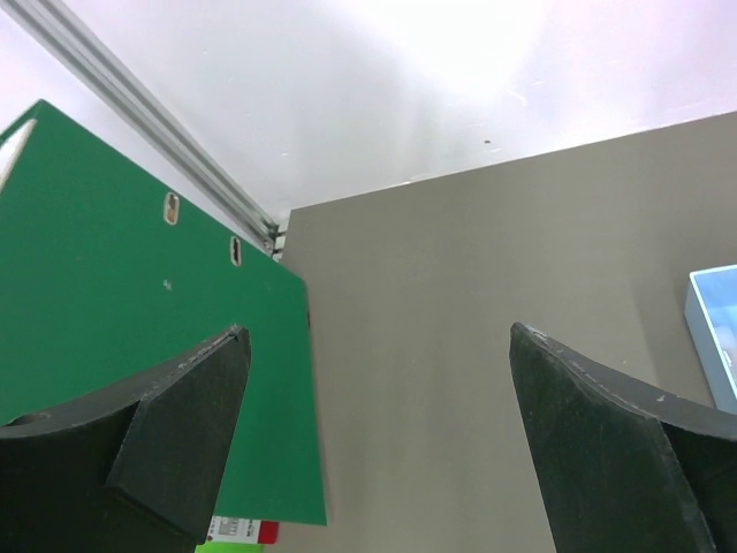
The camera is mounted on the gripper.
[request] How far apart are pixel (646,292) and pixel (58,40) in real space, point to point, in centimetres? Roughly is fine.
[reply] Approximately 59 cm.
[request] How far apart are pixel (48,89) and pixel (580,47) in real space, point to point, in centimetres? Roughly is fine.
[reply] Approximately 49 cm.
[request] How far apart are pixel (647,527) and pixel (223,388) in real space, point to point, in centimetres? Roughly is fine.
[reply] Approximately 10 cm.
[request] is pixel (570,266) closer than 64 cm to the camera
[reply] Yes.
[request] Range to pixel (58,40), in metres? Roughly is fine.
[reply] Approximately 0.41 m.
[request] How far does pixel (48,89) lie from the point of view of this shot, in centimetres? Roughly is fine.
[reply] Approximately 41 cm.
